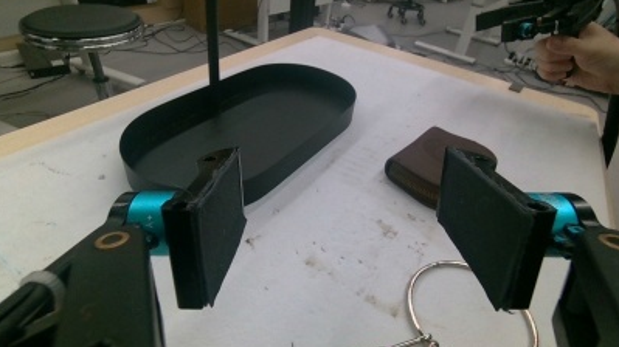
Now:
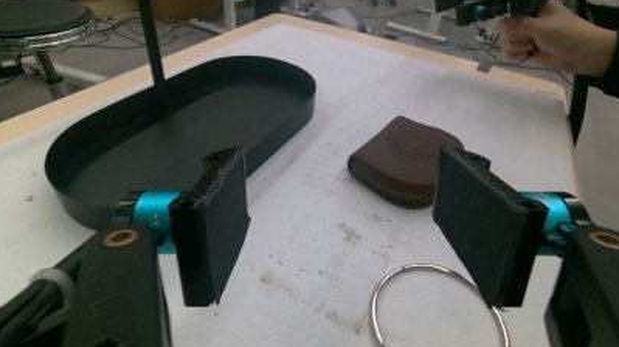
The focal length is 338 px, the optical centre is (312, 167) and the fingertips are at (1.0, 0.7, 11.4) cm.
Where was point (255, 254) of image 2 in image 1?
[300, 241]
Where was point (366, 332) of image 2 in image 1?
[403, 316]
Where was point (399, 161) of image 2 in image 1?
[435, 167]
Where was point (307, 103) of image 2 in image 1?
[347, 110]
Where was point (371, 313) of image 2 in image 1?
[407, 300]
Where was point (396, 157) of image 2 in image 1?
[432, 163]
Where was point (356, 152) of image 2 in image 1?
[392, 157]
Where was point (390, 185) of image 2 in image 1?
[425, 188]
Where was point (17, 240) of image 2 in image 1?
[93, 211]
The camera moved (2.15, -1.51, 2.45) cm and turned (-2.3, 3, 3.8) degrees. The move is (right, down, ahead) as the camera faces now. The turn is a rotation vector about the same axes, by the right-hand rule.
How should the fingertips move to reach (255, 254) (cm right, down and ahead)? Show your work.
Same point in image 1: (300, 241)
Lens distortion: small
With the camera's turn undone = (300, 241) rotated by (2.3, -3, -3.8) degrees = (287, 228)
Shift in x = 287 − 255 = 32 px
Pixels from centre = 287 − 312 = -25 px
Depth = (focal length × move right − pixels from centre × move ahead) ÷ shift = (338 × 2.15 − (-25) × 2.45) ÷ 32 = (726.7 − (-61.25)) ÷ 32 = 787.95 ÷ 32 = 24.6 cm
Right of the camera = (x − centre x) × depth ÷ focal length = (255 − 312) × 24.6 ÷ 338 = -4.1 cm
Down from the camera = (y − centre y) × depth ÷ focal length = (254 − 167) × 24.6 ÷ 338 = 6.3 cm
From the fingertips = (right, down, depth) − fingertips = (-4.1, 6.3, 24.6) − (1.0, 0.7, 11.4) = (-5.1, 5.6, 13.2) cm
Is that point where the fingertips would close? no
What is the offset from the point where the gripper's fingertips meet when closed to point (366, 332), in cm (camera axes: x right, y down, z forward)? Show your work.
Same point in image 1: (403, 316)
Lens distortion: small
With the camera's turn undone = (403, 316) rotated by (2.3, -3, -3.8) degrees = (392, 293)
Shift in y = 293 − 332 = -39 px
Pixels from centre = 293 − 167 = 126 px
Depth = (focal length × move down − pixels from centre × move ahead) ÷ shift = (338 × (-1.51) − 126 × 2.45) ÷ (-39) = (-510.38 − 308.7) ÷ (-39) = -819.08 ÷ (-39) = 21.0 cm
Right of the camera = (x − centre x) × depth ÷ focal length = (366 − 312) × 21.0 ÷ 338 = 3.4 cm
Down from the camera = (y − centre y) × depth ÷ focal length = (332 − 167) × 21.0 ÷ 338 = 10.3 cm
From the fingertips = (right, down, depth) − fingertips = (3.4, 10.3, 21.0) − (1.0, 0.7, 11.4) = (2.4, 9.6, 9.6) cm
Is that point where the fingertips would close? no
